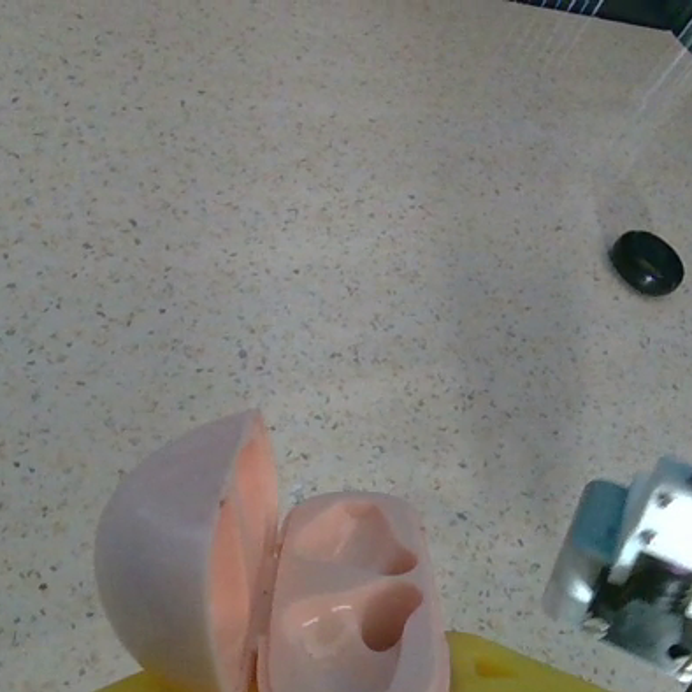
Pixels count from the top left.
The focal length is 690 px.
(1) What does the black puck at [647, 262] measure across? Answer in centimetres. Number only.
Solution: 4.8
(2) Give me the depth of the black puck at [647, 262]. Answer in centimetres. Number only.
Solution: 43.0
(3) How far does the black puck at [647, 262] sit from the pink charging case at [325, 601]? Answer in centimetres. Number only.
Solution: 42.0
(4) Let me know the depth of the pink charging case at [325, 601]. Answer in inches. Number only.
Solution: 3.0
